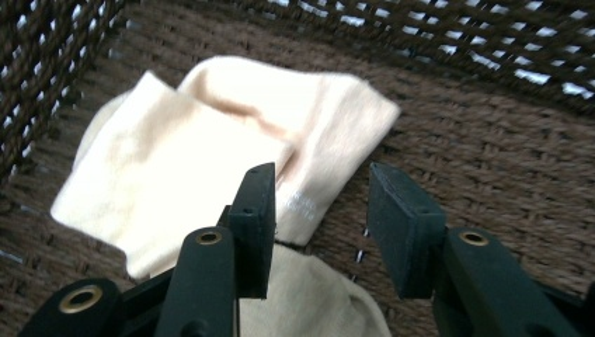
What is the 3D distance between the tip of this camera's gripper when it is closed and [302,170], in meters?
0.019

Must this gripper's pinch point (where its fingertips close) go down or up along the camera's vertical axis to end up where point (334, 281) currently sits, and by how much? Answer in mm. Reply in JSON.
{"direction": "down", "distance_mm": 39}

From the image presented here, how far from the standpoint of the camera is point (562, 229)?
14.3 cm

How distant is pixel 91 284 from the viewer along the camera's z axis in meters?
0.056

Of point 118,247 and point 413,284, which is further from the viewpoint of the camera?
point 118,247

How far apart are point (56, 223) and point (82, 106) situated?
0.070m

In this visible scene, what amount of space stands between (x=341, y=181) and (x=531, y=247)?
0.313 ft

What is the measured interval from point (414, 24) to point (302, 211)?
0.399 ft

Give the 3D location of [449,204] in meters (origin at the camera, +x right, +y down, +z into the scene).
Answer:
(0.076, 0.018, 0.151)

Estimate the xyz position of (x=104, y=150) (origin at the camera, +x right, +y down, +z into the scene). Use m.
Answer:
(-0.084, -0.008, 0.133)

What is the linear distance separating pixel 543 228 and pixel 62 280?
23.3cm

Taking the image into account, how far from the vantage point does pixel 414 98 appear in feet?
0.560

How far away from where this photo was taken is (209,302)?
0.050m

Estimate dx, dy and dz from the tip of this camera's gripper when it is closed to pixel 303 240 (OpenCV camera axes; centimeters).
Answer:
(-0.6, 2.6, 2.5)

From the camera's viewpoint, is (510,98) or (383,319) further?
(510,98)

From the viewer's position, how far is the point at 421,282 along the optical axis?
74 millimetres

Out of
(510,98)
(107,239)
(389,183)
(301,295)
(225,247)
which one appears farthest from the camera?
(510,98)

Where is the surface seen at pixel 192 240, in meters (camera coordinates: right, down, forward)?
(-0.023, 0.016, 0.067)

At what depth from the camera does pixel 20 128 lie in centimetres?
15.7

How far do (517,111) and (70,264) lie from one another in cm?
24.3

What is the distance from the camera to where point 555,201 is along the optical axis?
14.7 cm

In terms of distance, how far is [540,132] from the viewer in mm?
159

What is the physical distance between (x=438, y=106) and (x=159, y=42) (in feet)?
0.568

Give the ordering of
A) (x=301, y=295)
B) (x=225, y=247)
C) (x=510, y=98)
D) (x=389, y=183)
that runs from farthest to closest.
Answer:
(x=510, y=98) > (x=301, y=295) > (x=389, y=183) > (x=225, y=247)

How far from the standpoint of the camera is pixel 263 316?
0.377 ft

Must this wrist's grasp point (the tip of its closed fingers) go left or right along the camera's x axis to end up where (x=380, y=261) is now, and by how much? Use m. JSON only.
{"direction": "right", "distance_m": 0.031}

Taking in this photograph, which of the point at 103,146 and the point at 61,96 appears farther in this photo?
the point at 61,96
